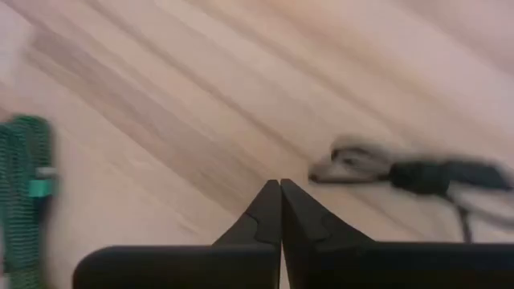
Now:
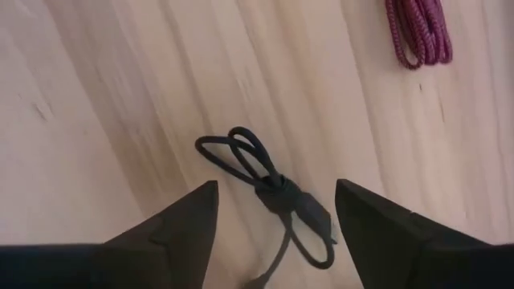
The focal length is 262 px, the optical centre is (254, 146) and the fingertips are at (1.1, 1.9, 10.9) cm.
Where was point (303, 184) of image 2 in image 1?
[438, 157]
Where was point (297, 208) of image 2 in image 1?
[451, 177]
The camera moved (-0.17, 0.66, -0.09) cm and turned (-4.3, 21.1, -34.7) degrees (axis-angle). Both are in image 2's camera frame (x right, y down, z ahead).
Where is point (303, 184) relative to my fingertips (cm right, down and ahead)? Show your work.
In image 1: (438, 157)
Lens distortion: small, but the parallax is too slight for a reliable depth
Estimated depth ≈ 16.3 cm
Right of the camera = (x - centre x) × depth / focal length = (303 - 254) × 16.3 / 262 = 3.0 cm
Down from the camera = (y - centre y) × depth / focal length = (184 - 146) × 16.3 / 262 = 2.4 cm
Offset = (right, down, depth) - fingertips = (3.0, 2.4, 16.3) - (1.1, 1.9, 10.9) = (1.9, 0.5, 5.4) cm
Would closing now pinch that exact spot? no
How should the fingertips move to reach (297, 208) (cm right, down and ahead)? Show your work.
In image 1: (451, 177)
Lens distortion: small, but the parallax is too slight for a reliable depth
Estimated depth ≈ 15.8 cm
Right of the camera = (x - centre x) × depth / focal length = (297 - 254) × 15.8 / 262 = 2.6 cm
Down from the camera = (y - centre y) × depth / focal length = (208 - 146) × 15.8 / 262 = 3.7 cm
Offset = (right, down, depth) - fingertips = (2.6, 3.7, 15.8) - (1.1, 1.9, 10.9) = (1.5, 1.8, 4.9) cm
Would closing now pinch that exact spot? no
